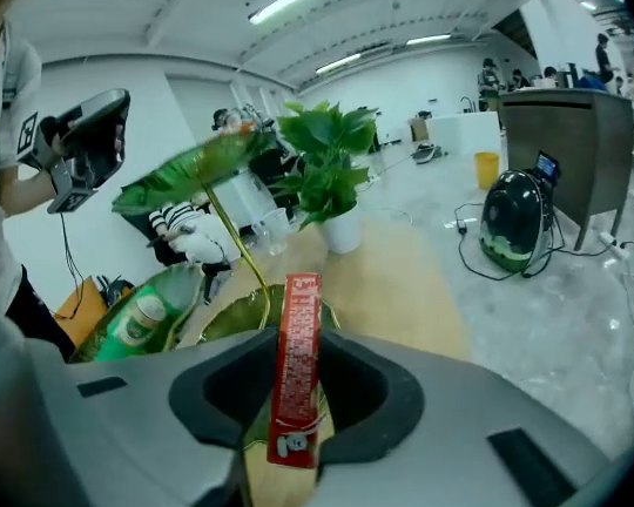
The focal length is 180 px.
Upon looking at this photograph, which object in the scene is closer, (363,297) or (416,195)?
(363,297)

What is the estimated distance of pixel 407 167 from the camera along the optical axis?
2367 mm

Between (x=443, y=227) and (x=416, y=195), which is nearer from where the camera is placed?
(x=443, y=227)

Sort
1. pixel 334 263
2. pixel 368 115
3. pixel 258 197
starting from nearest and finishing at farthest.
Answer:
pixel 368 115
pixel 334 263
pixel 258 197

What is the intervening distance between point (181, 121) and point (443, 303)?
2702mm

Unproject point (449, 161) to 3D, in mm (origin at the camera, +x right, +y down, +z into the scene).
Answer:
(1888, -1245, 2035)

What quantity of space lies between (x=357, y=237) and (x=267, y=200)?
1949 millimetres

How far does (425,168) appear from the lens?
2.080 metres

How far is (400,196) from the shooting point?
5.399 ft

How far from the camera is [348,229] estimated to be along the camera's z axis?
360 mm

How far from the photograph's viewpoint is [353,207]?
0.352 meters

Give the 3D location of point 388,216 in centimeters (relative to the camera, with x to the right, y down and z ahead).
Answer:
(59.2, -29.9, 141.7)

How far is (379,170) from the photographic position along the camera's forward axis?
2643 millimetres

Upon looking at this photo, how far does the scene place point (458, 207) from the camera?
1150 mm

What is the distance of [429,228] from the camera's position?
111.5 cm

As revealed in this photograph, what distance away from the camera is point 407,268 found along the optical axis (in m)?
0.295

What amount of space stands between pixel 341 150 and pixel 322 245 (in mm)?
233

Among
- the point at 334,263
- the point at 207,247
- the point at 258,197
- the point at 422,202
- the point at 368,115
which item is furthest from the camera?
the point at 258,197

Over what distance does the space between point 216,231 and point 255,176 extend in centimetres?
111.6

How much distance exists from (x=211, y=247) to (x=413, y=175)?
2.336 meters

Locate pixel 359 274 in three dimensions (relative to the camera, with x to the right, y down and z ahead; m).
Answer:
(0.079, 0.038, 0.325)

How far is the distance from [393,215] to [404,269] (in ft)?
4.123

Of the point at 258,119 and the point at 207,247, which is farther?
the point at 258,119
